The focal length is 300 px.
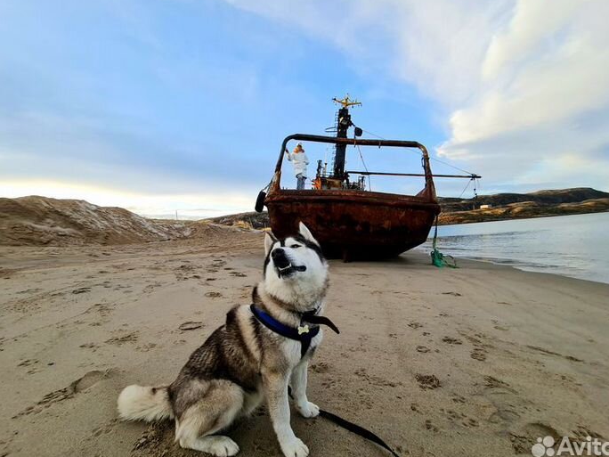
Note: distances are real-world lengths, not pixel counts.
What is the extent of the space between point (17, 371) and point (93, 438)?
1317 millimetres

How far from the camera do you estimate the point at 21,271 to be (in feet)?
19.8

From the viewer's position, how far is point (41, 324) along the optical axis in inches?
135

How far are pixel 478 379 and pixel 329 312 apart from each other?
1.96m

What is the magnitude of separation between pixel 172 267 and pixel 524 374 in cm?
684

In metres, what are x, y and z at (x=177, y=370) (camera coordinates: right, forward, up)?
(-1.09, 2.56, -1.22)

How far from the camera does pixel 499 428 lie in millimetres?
1853

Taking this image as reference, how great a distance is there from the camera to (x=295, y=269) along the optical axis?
1.97 m

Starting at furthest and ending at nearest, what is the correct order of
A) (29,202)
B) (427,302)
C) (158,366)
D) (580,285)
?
(29,202), (580,285), (427,302), (158,366)

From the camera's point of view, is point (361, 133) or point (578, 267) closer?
point (578, 267)

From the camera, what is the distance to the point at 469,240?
19809 millimetres

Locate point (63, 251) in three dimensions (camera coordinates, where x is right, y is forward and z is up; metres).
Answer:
(-7.14, 8.81, -0.69)

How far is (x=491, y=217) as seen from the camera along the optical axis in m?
74.1

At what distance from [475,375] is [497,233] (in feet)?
91.5

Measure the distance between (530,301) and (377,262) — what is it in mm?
4538

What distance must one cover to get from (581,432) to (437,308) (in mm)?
2394

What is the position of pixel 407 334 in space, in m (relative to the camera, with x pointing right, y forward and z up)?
(1.14, 3.28, -1.17)

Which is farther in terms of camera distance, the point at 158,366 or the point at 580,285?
the point at 580,285

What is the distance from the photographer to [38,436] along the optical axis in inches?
70.3

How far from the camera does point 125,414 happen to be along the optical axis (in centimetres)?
188

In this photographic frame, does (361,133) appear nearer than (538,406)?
No

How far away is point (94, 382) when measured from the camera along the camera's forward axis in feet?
7.72

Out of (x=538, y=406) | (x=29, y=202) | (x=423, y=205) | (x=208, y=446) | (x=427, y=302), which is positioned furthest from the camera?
(x=29, y=202)
